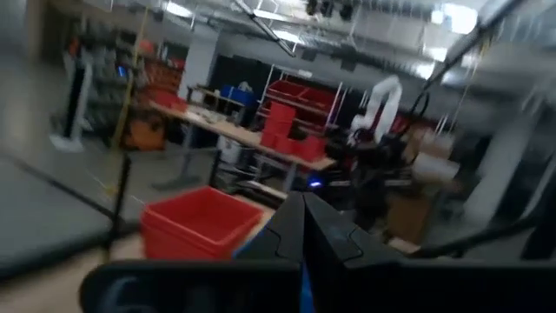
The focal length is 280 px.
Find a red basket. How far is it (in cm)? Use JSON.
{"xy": [197, 224], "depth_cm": 45.0}
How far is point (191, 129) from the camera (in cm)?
319.4
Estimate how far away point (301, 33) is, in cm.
424.2
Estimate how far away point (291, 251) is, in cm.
6.3
